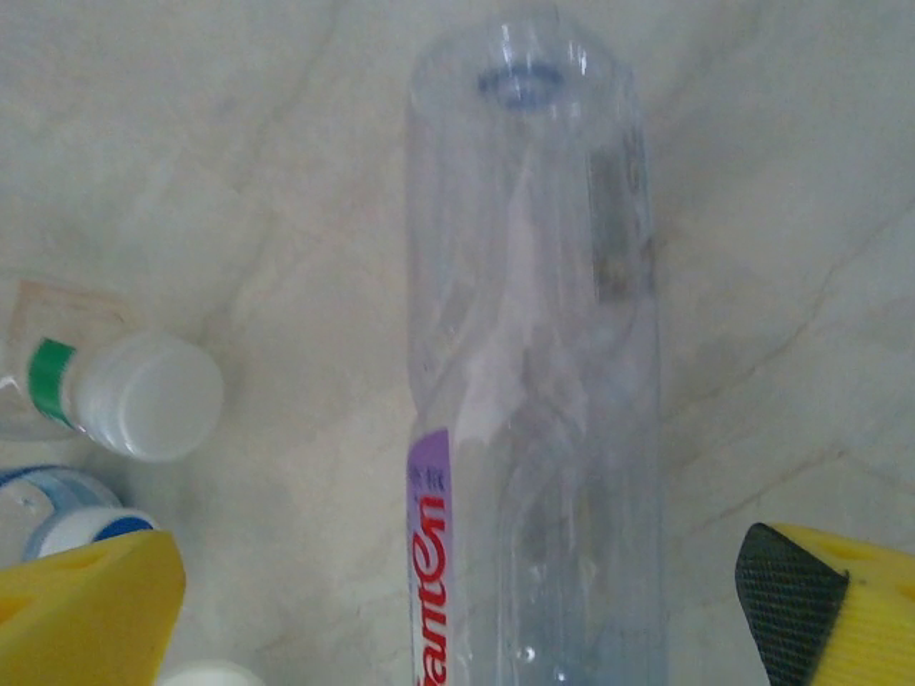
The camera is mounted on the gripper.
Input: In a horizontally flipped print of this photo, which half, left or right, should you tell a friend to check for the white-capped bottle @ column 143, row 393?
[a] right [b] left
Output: [a] right
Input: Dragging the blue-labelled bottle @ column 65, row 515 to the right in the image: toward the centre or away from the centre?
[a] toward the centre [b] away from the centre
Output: [a] toward the centre
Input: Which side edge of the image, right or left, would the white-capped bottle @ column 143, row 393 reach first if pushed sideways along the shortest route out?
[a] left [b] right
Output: [a] left
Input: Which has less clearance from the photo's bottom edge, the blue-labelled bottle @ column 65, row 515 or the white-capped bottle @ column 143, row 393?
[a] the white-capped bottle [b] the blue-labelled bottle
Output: [b] the blue-labelled bottle
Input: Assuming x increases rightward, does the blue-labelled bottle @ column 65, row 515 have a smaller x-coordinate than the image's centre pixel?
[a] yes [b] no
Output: [a] yes
